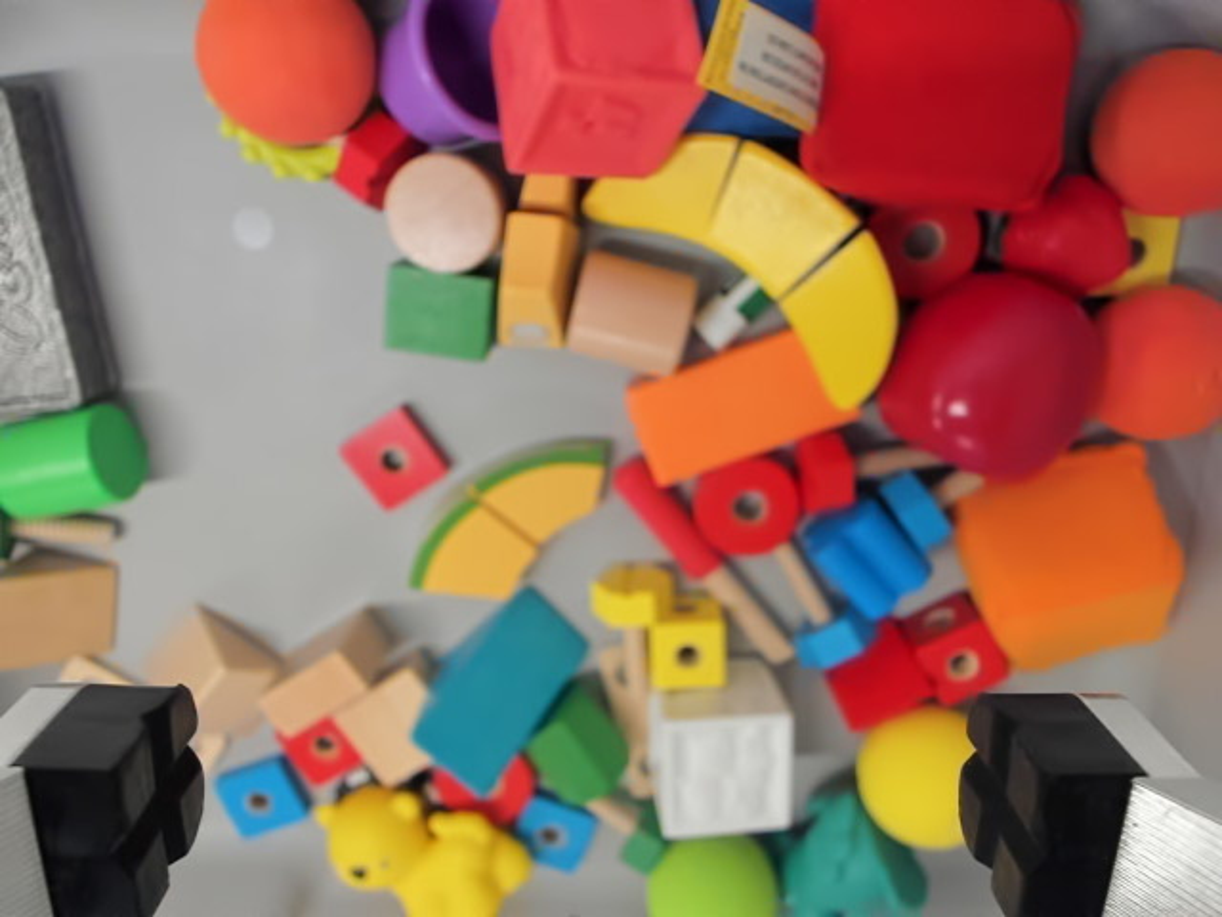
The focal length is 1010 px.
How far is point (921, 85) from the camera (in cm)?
33.4
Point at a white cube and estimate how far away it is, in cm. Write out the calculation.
Position in the image: (718, 740)
Edges: (718, 688), (730, 834)
Size in the image = sqrt((730 - 718)^2 + (834 - 688)^2) = 146 px
Physical size: about 6.1 cm
Distance from the camera = focal length * physical size / size in the image = 1010 * 6.1 / 146 = 42.2 cm
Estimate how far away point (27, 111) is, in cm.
37.1
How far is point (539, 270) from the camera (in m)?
0.36
